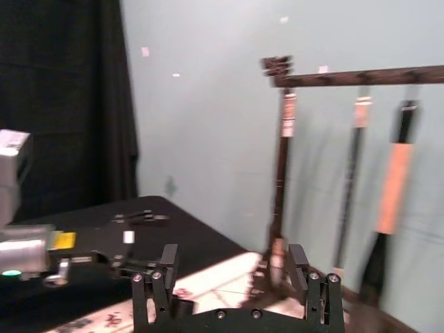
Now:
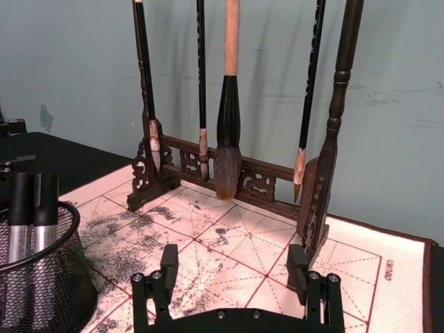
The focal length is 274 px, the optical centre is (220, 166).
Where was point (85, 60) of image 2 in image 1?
[216, 149]
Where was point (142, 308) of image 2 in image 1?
on the gripper
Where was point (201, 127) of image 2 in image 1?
[336, 265]
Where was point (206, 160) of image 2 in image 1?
hidden
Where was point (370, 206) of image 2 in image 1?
out of view
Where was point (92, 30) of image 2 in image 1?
[227, 126]
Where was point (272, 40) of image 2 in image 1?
[427, 174]
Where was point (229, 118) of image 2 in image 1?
[376, 275]
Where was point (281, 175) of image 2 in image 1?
out of view
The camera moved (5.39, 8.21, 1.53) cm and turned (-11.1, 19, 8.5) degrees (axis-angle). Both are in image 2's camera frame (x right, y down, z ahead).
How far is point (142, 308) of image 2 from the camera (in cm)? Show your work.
In image 1: it moves with the camera, so can't triangulate
Depth by eye ≈ 12.1 cm
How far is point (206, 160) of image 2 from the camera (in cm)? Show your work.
In image 1: hidden, so can't triangulate
Depth by eye ≈ 34.3 cm
